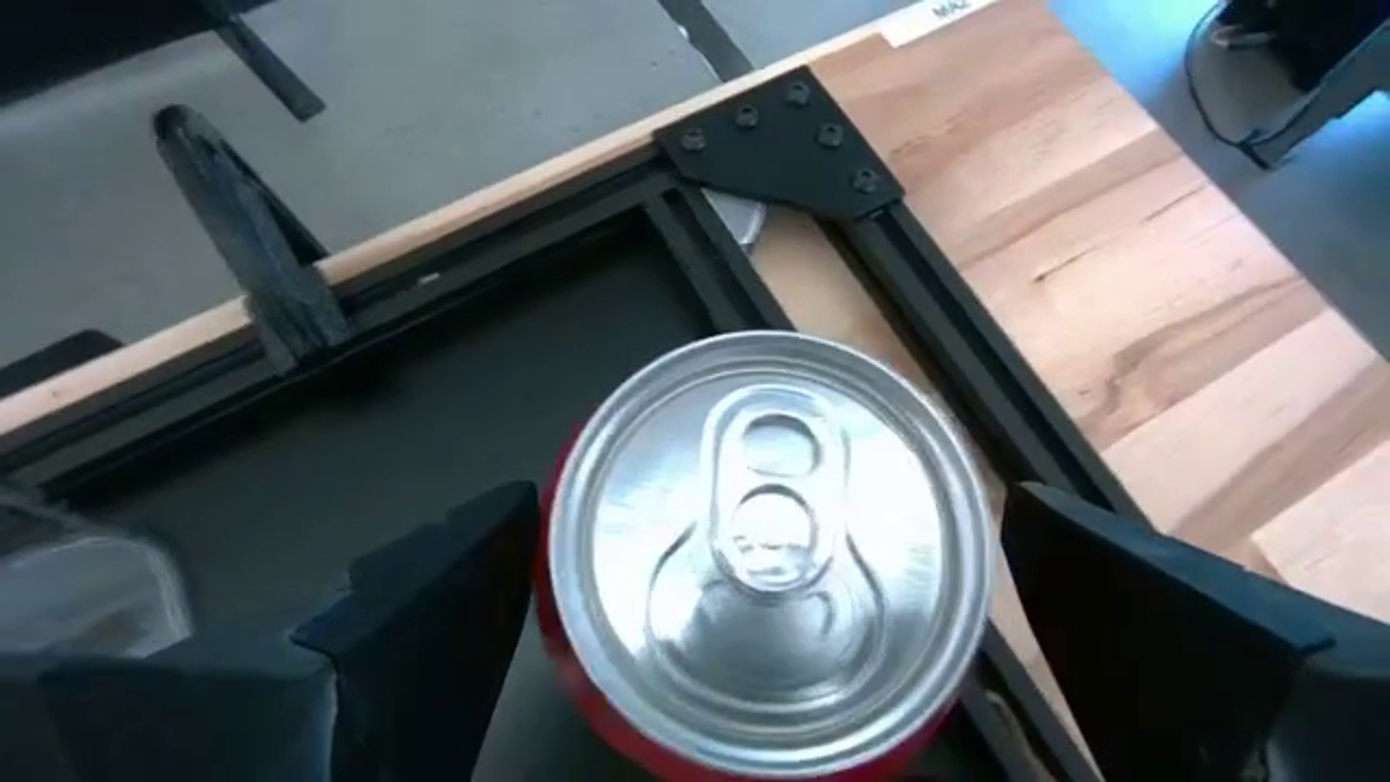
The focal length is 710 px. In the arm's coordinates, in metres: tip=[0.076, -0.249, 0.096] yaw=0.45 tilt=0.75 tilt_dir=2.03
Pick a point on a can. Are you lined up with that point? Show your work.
Can: pixel (769, 546)
Where the gripper would land if lowered straight down: (772, 515)
Gap right in the image ≈ -0.002 m
Gap up in the image ≈ -0.008 m
Image right, in the arm's axes = (cos(yaw), sin(yaw)) = (cos(0.45), sin(0.45)) = (0.900, 0.435)
Image up, in the arm's axes = (-sin(yaw), cos(yaw)) = (-0.435, 0.900)
Move = gap right × image right + gap up × image up = -0.002 × (0.900, 0.435) + (-0.008) × (-0.435, 0.900) = (0.002, -0.008) m
Target = tip + move = (0.076, -0.249) + (0.002, -0.008) = (0.078, -0.257) m
Length of the move = √(0.002² + (-0.008)²) = 0.008 m
Lined up (within 0.02 m)? 0.008 < 0.02, so yes
